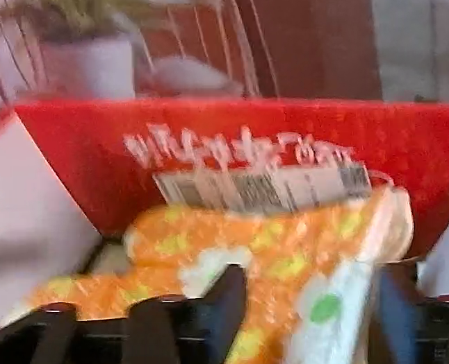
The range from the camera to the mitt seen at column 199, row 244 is 10.9 inches.
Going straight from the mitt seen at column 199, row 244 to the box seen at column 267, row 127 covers 2.9 inches.
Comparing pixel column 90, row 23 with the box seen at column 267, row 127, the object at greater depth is pixel column 90, row 23.
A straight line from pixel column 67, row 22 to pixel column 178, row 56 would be 5.9 inches long.
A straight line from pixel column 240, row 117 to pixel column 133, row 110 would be 2.6 inches long.
